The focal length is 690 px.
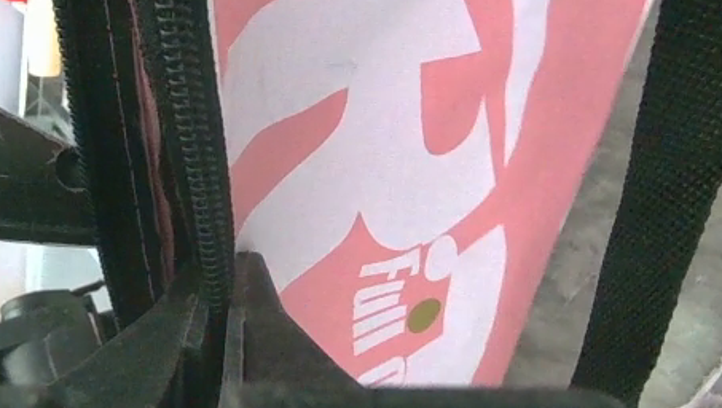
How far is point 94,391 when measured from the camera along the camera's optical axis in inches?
2.83

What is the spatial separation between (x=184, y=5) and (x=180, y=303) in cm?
4.5

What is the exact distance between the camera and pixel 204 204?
0.109m

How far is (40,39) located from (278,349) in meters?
0.518

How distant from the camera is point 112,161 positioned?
107mm

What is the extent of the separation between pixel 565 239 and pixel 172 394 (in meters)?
0.224

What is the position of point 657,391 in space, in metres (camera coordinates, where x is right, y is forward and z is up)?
(0.102, 0.263, -0.065)

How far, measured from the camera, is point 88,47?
0.314ft

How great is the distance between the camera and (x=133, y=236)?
0.117 meters

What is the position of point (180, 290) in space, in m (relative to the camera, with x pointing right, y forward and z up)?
(-0.029, 0.110, -0.014)

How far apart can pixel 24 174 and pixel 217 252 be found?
0.121ft

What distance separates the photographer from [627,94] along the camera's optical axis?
9.85 inches

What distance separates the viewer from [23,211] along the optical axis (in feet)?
0.367

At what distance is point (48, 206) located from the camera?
0.390 ft

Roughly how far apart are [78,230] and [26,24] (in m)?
0.492

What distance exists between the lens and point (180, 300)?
105 millimetres

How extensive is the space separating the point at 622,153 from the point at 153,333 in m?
0.204

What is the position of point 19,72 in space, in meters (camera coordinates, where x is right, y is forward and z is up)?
(-0.309, 0.584, 0.119)
